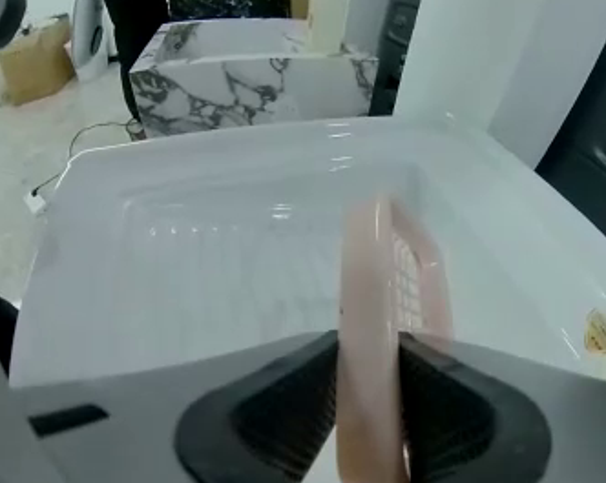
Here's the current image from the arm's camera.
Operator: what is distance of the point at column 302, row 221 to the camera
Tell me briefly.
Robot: Somewhere near 9.7 inches.
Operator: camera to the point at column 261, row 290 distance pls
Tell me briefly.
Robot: Roughly 8.2 inches.
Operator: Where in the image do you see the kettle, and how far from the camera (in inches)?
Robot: I'd need a view that shows the kettle, and this one doesn't.
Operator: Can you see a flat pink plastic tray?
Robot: yes
